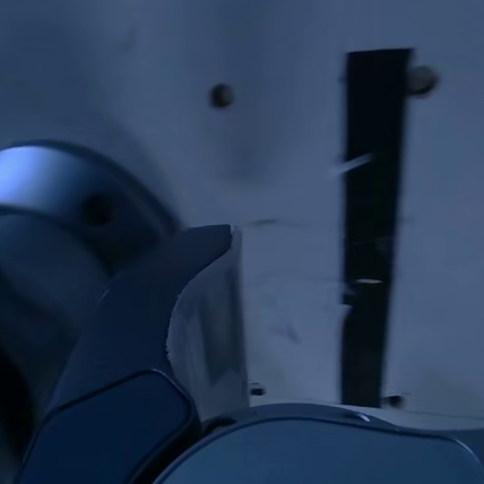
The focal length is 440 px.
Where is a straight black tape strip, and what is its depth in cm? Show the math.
Position in the image: (372, 226)
Opposite edges: (344, 226), (396, 228)
Apparent size = sqrt((396 - 344)^2 + (228 - 226)^2) = 52 px
Physical size: about 1.9 cm
Distance = focal length * physical size / apparent size = 440 * 1.9 / 52 = 16.1 cm
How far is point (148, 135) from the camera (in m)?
0.166
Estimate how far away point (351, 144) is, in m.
0.151
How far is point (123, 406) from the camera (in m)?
0.070
